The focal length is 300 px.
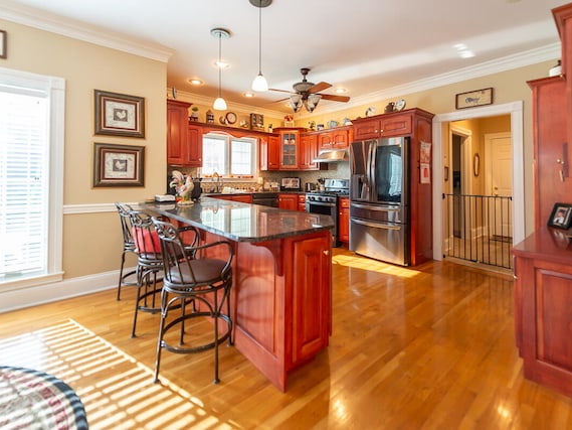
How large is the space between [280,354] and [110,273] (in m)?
2.63

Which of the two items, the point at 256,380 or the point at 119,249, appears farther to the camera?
the point at 119,249

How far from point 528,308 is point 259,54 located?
12.3 ft

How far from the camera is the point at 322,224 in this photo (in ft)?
6.08

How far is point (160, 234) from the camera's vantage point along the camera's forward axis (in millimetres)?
1812

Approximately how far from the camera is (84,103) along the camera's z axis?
10.4ft

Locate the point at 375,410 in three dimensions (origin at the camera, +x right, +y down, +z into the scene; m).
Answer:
(0.46, 1.01, 1.55)

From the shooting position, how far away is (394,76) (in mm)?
4505

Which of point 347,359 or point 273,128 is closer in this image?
point 347,359

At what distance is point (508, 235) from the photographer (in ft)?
20.1

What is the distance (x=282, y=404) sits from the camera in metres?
1.60

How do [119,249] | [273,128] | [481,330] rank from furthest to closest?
[273,128] → [119,249] → [481,330]

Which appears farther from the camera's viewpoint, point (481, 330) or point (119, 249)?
point (119, 249)

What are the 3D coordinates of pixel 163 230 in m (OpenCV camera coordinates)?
(-0.74, 0.09, 1.80)

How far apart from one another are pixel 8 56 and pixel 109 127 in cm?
95

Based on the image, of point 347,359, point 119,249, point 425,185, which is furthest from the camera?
point 425,185

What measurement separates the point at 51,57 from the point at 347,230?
14.9 feet

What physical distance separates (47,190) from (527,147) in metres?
5.45

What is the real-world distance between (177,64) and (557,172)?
4415 mm

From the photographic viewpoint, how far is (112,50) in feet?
10.9

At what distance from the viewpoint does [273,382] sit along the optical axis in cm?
176

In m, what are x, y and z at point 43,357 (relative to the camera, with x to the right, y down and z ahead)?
(-1.63, 0.96, 2.03)

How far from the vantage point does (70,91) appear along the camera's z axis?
309 cm
